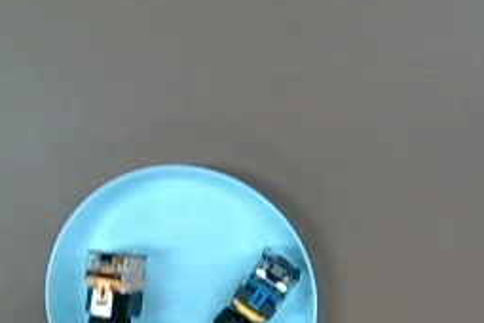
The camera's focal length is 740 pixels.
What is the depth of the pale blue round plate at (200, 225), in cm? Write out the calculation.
True size: about 18.5 cm
Edges: (46, 299), (316, 299)
Size in pixels = 316 - 46 = 270 px
Distance from the camera = focal length * true size / size in pixels = 740 * 18.5 / 270 = 50.7 cm
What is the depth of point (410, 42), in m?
0.47
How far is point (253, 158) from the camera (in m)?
0.49
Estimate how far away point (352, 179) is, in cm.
49.4
